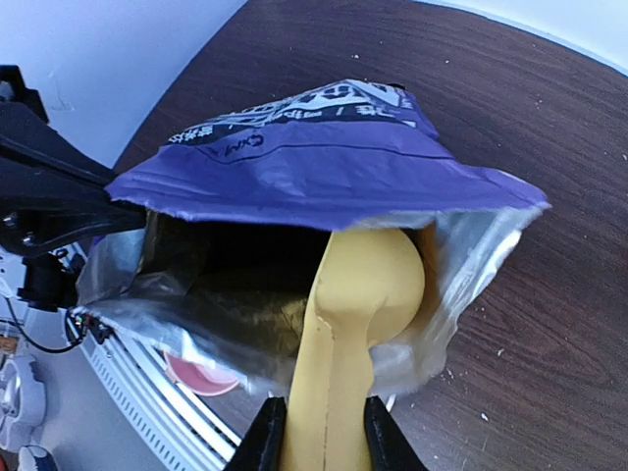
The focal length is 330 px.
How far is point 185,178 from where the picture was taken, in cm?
11.4 centimeters
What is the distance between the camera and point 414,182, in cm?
11.3 centimeters
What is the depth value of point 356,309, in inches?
4.3 inches
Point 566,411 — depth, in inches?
9.5 inches
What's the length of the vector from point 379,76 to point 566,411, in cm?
48.3 centimeters
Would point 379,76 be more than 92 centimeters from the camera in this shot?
no
